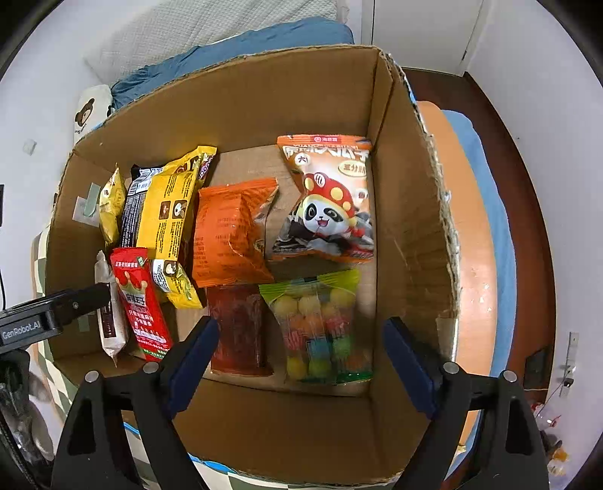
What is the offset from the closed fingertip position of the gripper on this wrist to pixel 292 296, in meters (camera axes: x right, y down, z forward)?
(-0.006, -0.008, 0.033)

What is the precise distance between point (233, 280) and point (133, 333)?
0.15 metres

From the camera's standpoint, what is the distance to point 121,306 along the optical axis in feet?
0.58

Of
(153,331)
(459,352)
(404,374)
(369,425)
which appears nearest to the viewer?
(404,374)

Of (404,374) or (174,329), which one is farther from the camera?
(174,329)

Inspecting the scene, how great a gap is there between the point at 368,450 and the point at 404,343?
0.259 ft

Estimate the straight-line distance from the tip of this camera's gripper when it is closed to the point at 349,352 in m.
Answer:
0.05

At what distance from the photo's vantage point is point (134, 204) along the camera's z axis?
0.18m

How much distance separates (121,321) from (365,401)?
0.776ft

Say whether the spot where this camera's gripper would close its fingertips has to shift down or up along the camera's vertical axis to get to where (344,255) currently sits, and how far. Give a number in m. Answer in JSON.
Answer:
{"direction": "up", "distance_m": 0.037}

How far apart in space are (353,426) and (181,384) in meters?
0.12

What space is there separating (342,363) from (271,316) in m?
0.07

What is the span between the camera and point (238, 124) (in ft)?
0.56

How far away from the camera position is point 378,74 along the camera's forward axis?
10.9 cm

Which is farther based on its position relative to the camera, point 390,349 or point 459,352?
point 459,352

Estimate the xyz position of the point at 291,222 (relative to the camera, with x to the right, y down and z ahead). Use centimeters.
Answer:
(-0.6, -2.3, 16.0)

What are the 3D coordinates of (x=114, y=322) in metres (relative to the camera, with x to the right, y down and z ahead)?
(-0.183, 0.066, 0.167)

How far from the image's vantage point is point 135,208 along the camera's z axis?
0.18 meters

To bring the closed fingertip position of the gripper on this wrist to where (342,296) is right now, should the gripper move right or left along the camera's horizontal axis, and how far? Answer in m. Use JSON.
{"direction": "right", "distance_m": 0.028}

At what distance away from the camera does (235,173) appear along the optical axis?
20.4cm

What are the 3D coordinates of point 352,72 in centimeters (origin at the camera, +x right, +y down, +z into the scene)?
(3.4, -11.9, 11.5)

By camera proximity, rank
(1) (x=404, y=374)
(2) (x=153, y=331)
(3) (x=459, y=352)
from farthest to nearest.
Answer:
1. (2) (x=153, y=331)
2. (3) (x=459, y=352)
3. (1) (x=404, y=374)

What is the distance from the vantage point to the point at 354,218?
0.16 meters

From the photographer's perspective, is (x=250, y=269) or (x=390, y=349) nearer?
(x=390, y=349)

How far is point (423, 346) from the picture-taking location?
0.08 meters

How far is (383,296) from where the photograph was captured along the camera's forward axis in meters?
0.16

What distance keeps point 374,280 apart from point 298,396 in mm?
113
